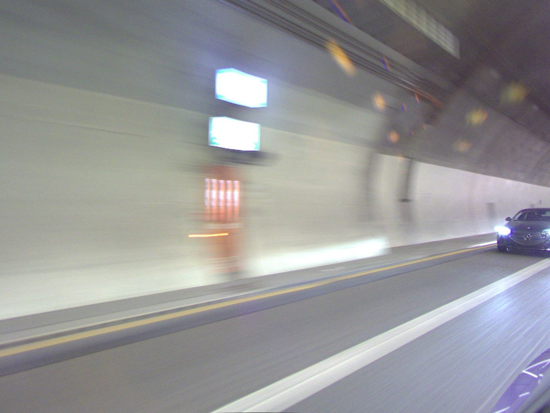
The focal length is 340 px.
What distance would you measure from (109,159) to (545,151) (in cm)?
2677

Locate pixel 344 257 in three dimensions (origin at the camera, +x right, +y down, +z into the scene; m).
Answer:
(1.75, 1.24, 8.67)

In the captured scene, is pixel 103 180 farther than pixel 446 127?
No

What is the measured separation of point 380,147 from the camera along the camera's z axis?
396 inches

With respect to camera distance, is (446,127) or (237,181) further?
(446,127)

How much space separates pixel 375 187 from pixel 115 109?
8.42 meters

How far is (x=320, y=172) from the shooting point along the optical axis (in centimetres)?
854

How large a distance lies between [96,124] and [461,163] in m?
15.3

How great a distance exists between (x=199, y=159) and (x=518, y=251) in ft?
35.6

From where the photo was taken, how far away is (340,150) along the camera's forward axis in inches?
351

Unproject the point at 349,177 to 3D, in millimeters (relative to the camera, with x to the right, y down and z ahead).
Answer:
(2005, -752, 9334)

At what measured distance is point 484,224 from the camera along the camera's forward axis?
17.9 metres

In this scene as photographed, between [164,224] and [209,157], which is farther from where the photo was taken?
[209,157]

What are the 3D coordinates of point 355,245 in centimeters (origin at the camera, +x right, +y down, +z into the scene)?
(211, 100, 915)

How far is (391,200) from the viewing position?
1193 cm

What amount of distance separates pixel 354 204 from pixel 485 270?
3344mm

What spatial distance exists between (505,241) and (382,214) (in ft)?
13.5

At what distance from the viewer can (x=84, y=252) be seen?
4.78m

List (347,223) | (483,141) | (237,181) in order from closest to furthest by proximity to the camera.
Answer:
(237,181) → (347,223) → (483,141)

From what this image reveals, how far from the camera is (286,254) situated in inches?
292

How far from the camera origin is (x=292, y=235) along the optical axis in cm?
766

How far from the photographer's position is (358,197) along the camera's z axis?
9.63 metres

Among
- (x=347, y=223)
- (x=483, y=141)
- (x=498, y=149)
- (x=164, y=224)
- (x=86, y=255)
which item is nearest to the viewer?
(x=86, y=255)
